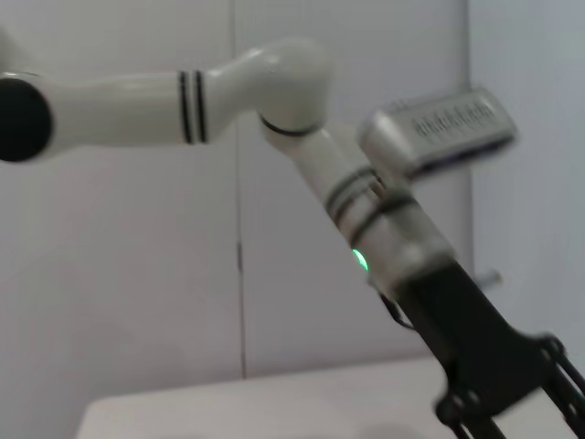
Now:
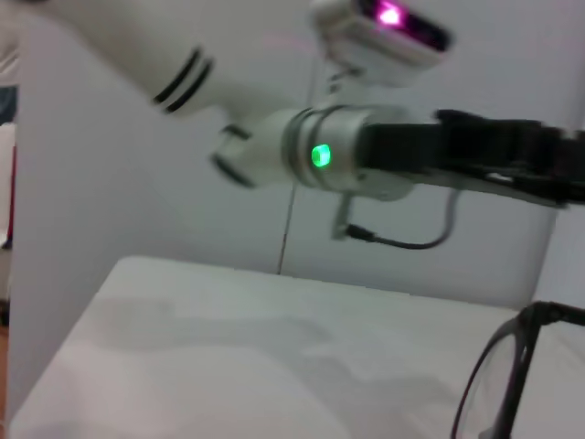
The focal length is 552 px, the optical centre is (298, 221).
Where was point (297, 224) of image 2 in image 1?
[258, 326]
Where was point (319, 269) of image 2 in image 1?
[288, 364]
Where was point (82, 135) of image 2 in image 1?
[40, 291]
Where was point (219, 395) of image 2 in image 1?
out of view
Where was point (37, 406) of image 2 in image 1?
out of view
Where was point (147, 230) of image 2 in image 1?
[117, 367]
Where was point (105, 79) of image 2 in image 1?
[55, 235]
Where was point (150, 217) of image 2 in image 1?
[117, 353]
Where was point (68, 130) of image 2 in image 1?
[26, 289]
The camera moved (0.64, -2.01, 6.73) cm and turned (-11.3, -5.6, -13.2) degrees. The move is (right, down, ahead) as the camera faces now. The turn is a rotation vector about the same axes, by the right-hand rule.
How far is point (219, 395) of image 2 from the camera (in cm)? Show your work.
Match in image 1: out of view, so can't triangulate
Estimated depth ≈ 45.4 cm
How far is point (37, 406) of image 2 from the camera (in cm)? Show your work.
Match in image 1: out of view, so can't triangulate
Estimated depth ≈ 40.8 cm
